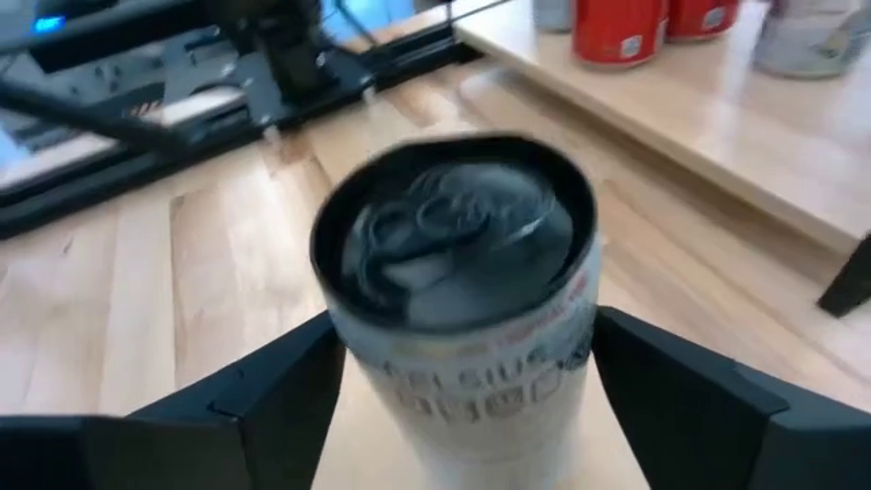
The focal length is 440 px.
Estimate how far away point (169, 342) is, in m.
0.284
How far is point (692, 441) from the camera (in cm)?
7.1
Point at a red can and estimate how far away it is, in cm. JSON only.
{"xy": [618, 38], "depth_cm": 30.8}
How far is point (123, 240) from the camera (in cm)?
37.4
